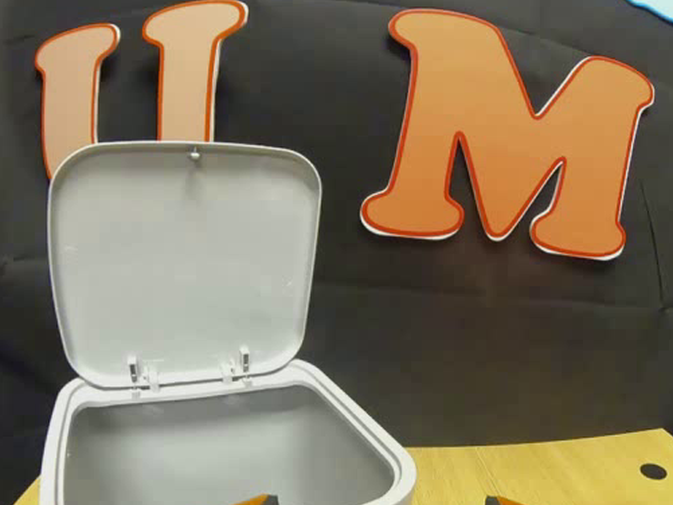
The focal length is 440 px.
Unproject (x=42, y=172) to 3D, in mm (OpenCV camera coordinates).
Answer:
(-404, -139, 484)

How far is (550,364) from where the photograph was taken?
559mm

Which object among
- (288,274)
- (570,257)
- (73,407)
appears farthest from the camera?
(570,257)

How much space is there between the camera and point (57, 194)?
246 mm

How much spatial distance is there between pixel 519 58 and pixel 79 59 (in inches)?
21.27

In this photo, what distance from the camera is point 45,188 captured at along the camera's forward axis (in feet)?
1.606

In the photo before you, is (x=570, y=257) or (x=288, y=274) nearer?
(x=288, y=274)

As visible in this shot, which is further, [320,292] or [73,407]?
[320,292]

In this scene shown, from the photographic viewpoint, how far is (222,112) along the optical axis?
455mm

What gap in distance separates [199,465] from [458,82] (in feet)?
1.717

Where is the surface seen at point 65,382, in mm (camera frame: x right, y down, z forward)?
(-456, 221, 581)

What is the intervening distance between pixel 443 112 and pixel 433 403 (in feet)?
1.473

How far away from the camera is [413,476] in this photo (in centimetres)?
20.8

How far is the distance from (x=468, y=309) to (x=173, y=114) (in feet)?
1.476

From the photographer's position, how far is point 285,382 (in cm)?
35.2

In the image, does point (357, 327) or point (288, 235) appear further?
point (357, 327)

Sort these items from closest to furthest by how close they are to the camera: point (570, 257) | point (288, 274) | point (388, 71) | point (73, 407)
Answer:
point (73, 407)
point (288, 274)
point (388, 71)
point (570, 257)

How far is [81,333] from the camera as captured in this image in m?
0.281

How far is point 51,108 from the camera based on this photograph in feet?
1.503

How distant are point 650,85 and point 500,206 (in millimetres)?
305

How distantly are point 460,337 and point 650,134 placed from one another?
420 millimetres

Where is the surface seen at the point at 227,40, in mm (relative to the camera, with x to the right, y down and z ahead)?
(-129, -279, 432)

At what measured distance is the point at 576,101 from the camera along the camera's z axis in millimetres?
437
